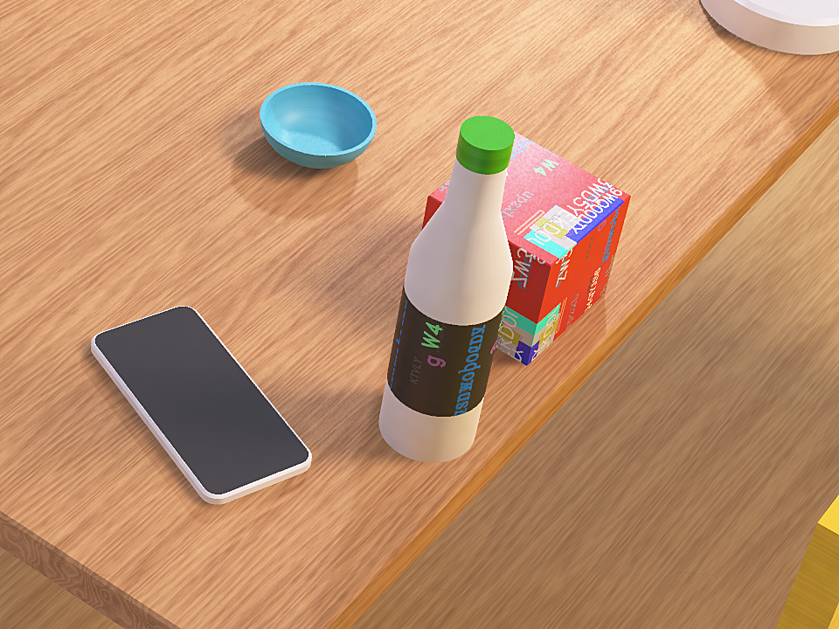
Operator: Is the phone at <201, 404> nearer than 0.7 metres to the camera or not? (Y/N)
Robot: N
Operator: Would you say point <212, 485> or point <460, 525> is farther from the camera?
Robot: point <460, 525>
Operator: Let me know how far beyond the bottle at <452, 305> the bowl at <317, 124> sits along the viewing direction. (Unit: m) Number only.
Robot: 0.30
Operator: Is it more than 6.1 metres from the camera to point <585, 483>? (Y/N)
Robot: N
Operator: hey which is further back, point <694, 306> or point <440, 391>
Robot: point <694, 306>
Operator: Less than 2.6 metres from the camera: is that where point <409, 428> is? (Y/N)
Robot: Y
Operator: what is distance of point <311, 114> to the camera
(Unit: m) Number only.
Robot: 1.54
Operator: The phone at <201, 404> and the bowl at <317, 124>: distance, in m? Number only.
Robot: 0.30
